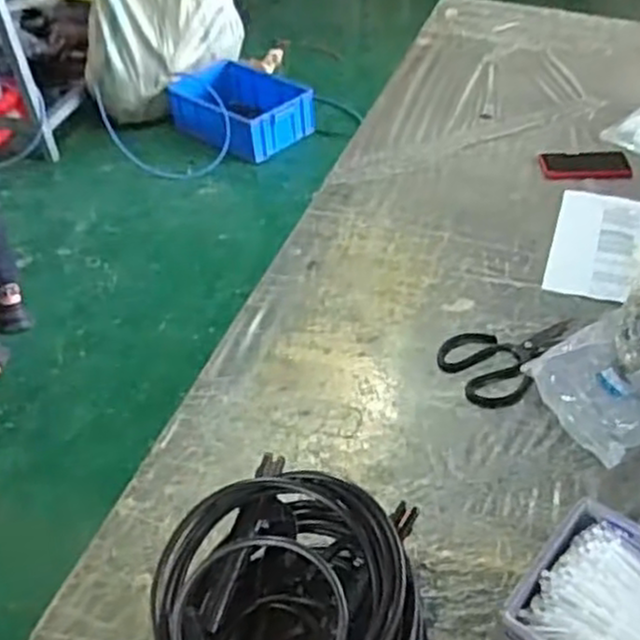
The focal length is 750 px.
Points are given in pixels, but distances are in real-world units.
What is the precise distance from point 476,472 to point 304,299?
0.400 metres

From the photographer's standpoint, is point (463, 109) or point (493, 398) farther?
point (463, 109)

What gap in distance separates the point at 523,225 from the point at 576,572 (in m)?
0.689

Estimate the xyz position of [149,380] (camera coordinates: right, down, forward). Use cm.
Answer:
(-44.9, 16.7, 207.2)

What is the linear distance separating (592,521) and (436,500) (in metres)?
0.186

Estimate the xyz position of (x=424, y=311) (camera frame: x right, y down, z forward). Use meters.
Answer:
(0.157, -0.012, 1.107)

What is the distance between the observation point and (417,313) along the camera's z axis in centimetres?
110.7

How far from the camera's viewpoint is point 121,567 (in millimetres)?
815

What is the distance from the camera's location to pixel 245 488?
707mm

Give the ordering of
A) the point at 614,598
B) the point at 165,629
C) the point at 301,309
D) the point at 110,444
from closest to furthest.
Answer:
1. the point at 165,629
2. the point at 614,598
3. the point at 301,309
4. the point at 110,444

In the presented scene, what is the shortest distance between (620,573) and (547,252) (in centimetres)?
62.4

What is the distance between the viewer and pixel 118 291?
2.340m

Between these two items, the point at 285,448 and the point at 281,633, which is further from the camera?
the point at 285,448

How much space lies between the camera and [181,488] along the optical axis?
2.922 feet

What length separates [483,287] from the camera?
1148mm

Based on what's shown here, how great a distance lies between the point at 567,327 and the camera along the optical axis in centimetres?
105.5

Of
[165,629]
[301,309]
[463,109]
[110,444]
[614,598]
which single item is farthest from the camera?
[110,444]

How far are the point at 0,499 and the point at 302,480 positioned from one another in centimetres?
136.1

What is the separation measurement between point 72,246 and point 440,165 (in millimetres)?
1470

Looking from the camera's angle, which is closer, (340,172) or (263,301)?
(263,301)

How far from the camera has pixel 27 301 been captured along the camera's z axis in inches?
91.58

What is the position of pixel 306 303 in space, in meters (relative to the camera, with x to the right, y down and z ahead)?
(-0.017, -0.022, 1.139)

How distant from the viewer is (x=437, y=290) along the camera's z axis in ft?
3.752
